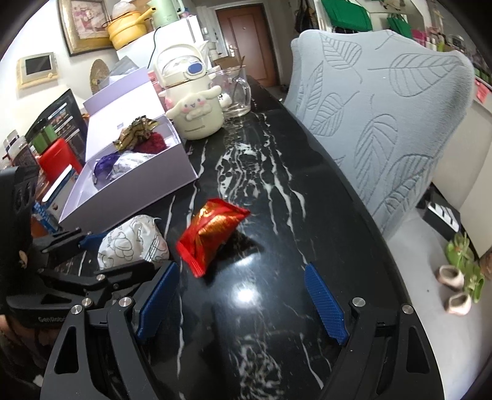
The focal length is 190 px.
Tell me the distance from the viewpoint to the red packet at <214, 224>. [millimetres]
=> I'd say 146 millimetres.
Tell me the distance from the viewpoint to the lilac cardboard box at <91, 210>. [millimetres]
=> I'd say 196 millimetres.
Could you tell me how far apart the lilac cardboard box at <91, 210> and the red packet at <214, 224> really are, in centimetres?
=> That's roughly 18.8 centimetres.
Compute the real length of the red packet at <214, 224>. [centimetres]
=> I'd guess 6.1 centimetres.
